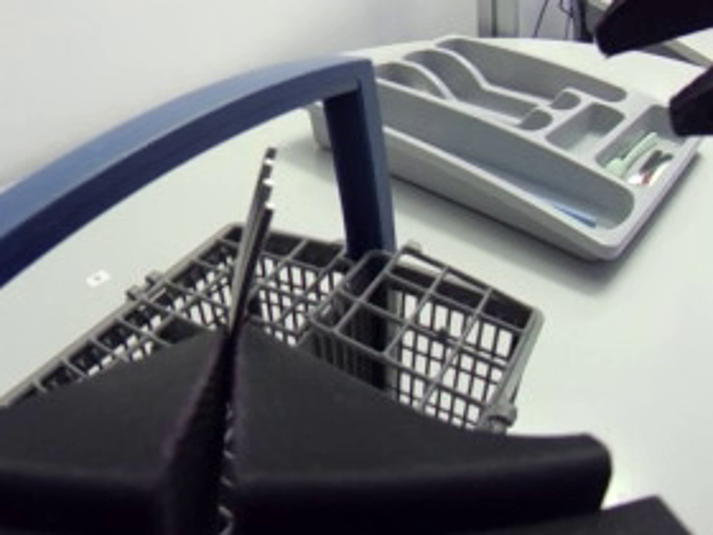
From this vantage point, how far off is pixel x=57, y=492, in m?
I'd say 0.039 m.

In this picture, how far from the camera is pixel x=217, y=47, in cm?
76.7 cm from the camera.

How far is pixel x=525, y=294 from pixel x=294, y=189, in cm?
Best guess: 24.0 cm.

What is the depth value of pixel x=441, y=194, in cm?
Roughly 49.6 cm.

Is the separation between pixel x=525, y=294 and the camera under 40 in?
yep

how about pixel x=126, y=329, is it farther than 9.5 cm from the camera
yep

